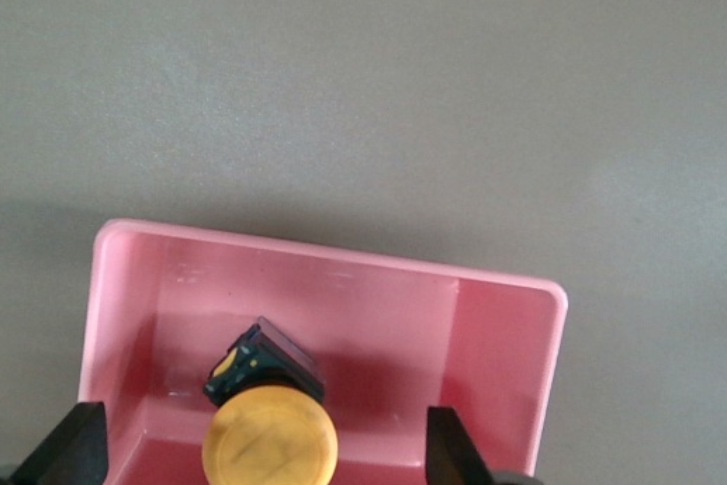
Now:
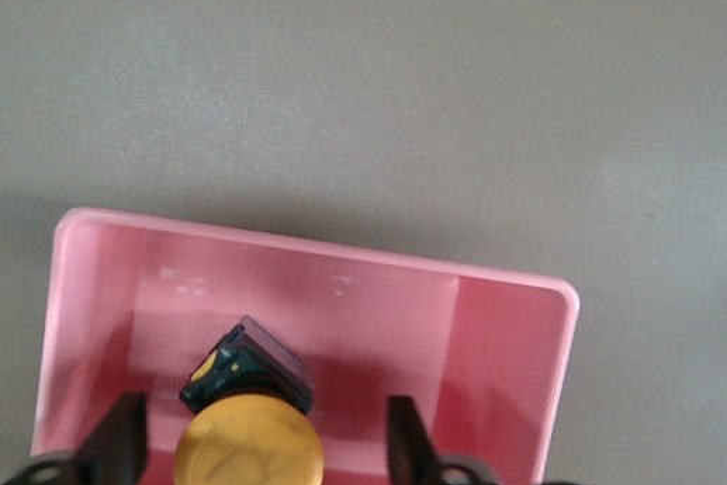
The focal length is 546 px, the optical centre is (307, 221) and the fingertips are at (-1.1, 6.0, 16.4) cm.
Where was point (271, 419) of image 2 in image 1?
[290, 408]
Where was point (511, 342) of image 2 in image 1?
[506, 339]
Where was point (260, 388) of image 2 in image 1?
[280, 381]
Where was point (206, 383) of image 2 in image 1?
[227, 377]
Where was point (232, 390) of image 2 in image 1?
[254, 382]
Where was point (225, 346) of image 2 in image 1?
[244, 344]
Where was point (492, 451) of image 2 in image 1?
[491, 441]
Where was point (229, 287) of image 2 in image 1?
[245, 290]
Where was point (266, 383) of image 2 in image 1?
[284, 376]
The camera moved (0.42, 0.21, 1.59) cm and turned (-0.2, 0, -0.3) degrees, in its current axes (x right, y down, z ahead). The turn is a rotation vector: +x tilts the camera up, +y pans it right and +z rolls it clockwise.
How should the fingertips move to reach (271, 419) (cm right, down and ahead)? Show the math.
Match in image 1: (290, 408)
Lens distortion: small
Corrected for the turn = (290, 408) rotated by (0.2, 0, 0.3) degrees = (289, 406)
Disparity in x = 289 − 271 = 18 px
Pixels from centre = 289 − 307 = -18 px
Depth = (focal length × move right − pixels from centre × move ahead) ÷ disparity = (546 × 0.42 − (-18) × 1.59) ÷ 18 = (229.32 − (-28.62)) ÷ 18 = 257.94 ÷ 18 = 14.3 cm
Right of the camera = (x − centre x) × depth ÷ focal length = (271 − 307) × 14.3 ÷ 546 = -0.9 cm
Down from the camera = (y − centre y) × depth ÷ focal length = (419 − 221) × 14.3 ÷ 546 = 5.2 cm
From the fingertips = (right, down, depth) − fingertips = (-0.9, 5.2, 14.3) − (-1.1, 6.0, 16.4) = (0.2, -0.8, -2.1) cm
If I closed now, would that point be between the fingertips? yes
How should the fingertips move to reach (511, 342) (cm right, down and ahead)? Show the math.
Match in image 1: (506, 339)
Lens distortion: small
Corrected for the turn = (506, 339) rotated by (0.2, 0, 0.3) degrees = (505, 338)
Disparity in x = 505 − 511 = -6 px, too small to triangulate
Depth ≈ 18.2 cm
Right of the camera = (x − centre x) × depth ÷ focal length = (511 − 307) × 18.2 ÷ 546 = 6.8 cm
Down from the camera = (y − centre y) × depth ÷ focal length = (342 − 221) × 18.2 ÷ 546 = 4.0 cm
From the fingertips = (right, down, depth) − fingertips = (6.8, 4.0, 18.2) − (-1.1, 6.0, 16.4) = (7.9, -2.0, 1.8) cm
If I closed now, would that point be between the fingertips? no
